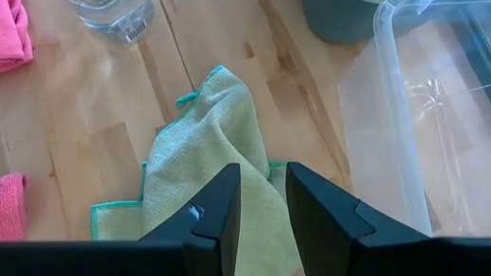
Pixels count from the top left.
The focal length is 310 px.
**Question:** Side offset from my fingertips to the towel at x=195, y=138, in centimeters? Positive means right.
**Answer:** -5.5

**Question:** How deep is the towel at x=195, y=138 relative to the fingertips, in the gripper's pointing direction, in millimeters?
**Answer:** 177

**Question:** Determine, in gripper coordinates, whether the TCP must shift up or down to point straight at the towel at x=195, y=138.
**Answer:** down

